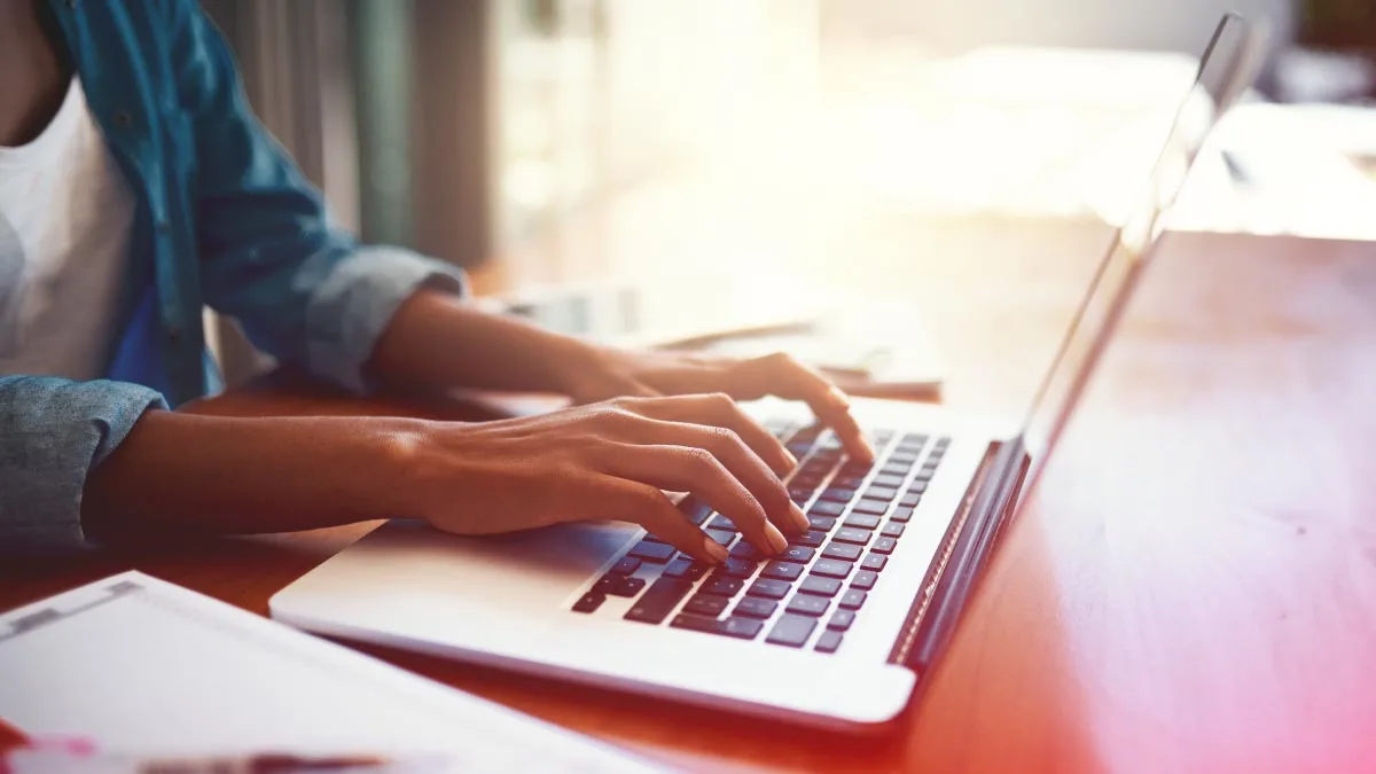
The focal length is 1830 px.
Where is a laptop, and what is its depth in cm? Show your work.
Position in the image: (792, 601)
Opposite edges: (283, 622), (1253, 70)
Size in the image = sqrt((1253 - 283)^2 + (622 - 70)^2) = 1116 px
True size ≈ 43.9 cm
Depth = focal length * true size / size in the image = 1830 * 43.9 / 1116 = 72.0 cm
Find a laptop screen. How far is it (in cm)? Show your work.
Position in the image: (1141, 233)
Opposite edges: (1025, 489), (1248, 22)
Size in the image = sqrt((1248 - 1025)^2 + (489 - 22)^2) = 518 px
True size ≈ 25.3 cm
Depth = focal length * true size / size in the image = 1830 * 25.3 / 518 = 89.4 cm
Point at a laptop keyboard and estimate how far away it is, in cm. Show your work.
Position in the image: (810, 559)
Opposite edges: (576, 610), (950, 443)
Size in the image = sqrt((950 - 576)^2 + (610 - 443)^2) = 410 px
True size ≈ 16.5 cm
Depth = focal length * true size / size in the image = 1830 * 16.5 / 410 = 73.6 cm
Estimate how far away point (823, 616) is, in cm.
68.8
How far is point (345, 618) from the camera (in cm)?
68.5
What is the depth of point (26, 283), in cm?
99.3
